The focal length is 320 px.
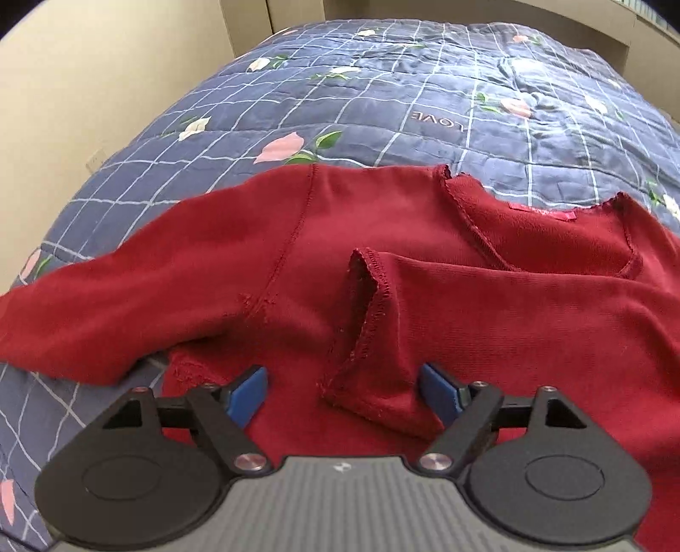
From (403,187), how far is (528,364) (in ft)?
0.492

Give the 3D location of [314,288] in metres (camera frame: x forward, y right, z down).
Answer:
(0.174, -0.016, -0.004)

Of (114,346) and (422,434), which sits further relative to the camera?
(114,346)

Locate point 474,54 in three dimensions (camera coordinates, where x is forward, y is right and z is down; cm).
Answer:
(44.1, 25.2, -46.6)

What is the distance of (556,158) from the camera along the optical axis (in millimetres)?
245

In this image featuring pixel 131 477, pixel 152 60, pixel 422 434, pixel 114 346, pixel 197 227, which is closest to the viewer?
pixel 131 477

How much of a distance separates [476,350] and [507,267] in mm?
61

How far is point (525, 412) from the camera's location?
0.088 meters

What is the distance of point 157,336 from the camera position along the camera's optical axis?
155 millimetres

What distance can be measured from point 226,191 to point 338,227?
0.091 meters

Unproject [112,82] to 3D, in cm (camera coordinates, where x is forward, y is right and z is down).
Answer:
(73.7, -87.3, -80.5)

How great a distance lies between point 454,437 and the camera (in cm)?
7.0

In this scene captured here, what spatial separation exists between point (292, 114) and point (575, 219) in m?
0.307

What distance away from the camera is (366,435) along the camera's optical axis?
0.458ft

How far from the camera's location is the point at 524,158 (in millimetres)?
252

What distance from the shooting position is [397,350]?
15.2 cm

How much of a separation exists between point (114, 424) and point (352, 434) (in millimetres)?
104

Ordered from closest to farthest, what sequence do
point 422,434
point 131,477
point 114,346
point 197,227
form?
1. point 131,477
2. point 422,434
3. point 114,346
4. point 197,227

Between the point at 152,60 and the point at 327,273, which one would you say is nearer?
the point at 327,273

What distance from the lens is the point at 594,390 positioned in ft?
0.400

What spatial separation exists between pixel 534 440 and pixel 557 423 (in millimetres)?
30

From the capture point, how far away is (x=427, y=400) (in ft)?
0.442

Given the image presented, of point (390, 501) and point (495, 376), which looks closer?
point (390, 501)
